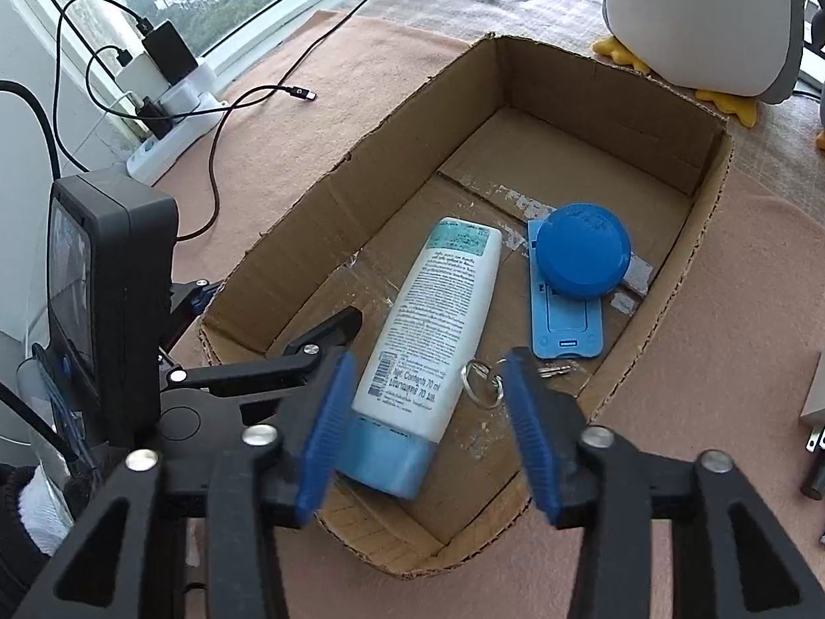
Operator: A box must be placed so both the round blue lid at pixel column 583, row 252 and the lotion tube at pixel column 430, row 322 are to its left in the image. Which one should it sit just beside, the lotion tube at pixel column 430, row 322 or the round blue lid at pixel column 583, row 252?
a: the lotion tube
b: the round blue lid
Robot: b
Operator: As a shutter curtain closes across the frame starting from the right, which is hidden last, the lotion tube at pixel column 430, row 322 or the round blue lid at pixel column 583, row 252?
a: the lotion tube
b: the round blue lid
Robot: a
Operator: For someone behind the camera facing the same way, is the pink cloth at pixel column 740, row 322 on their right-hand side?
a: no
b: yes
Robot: b
